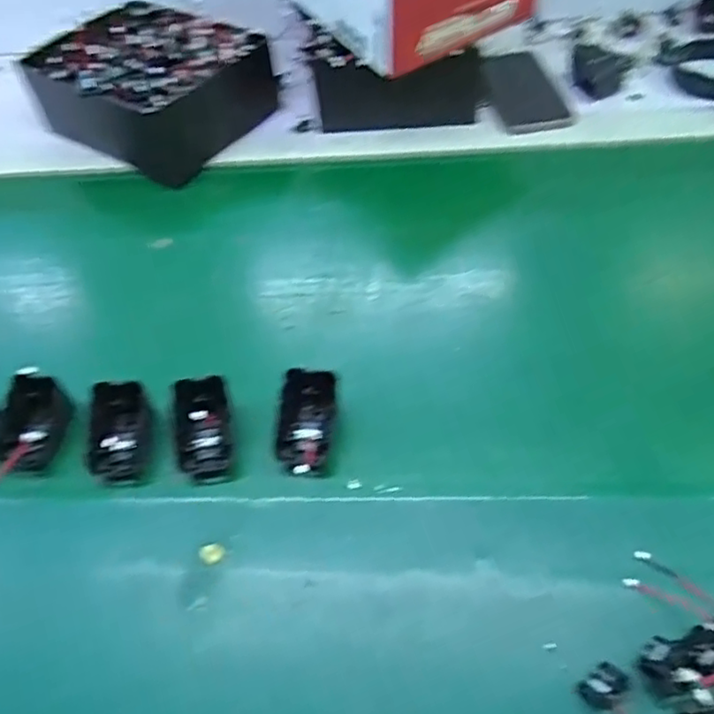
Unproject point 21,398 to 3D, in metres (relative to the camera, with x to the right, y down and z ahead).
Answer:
(-0.255, 0.032, 0.489)

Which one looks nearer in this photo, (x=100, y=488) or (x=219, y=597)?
(x=219, y=597)

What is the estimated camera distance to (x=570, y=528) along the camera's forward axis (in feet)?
1.379

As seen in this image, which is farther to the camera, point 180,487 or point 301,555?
point 180,487

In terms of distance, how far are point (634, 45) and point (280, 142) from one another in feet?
1.499

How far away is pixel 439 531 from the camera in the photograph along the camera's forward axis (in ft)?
1.404

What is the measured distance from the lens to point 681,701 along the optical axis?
0.345m

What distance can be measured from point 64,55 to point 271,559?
640 mm

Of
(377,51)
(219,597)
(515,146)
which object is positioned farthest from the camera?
(515,146)

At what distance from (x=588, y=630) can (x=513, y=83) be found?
60.1 cm

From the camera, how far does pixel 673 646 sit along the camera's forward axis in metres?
0.359

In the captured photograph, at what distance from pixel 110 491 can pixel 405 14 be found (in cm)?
48.0

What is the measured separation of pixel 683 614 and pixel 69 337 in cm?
116.5

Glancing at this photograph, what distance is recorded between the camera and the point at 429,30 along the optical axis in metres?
0.608

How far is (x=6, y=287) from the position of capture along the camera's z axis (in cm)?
122.6

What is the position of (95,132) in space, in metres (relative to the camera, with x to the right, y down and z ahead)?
(-0.298, -0.256, 0.732)

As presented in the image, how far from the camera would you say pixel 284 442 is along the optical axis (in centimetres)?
47.1

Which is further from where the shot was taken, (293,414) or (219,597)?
(293,414)

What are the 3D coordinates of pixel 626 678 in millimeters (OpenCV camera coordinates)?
(146, 175, 349)

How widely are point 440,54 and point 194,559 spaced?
0.519 meters

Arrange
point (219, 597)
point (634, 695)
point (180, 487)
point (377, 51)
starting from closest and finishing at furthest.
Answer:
point (634, 695), point (219, 597), point (180, 487), point (377, 51)

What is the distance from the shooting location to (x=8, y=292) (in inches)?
48.11

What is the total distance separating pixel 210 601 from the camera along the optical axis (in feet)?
1.367
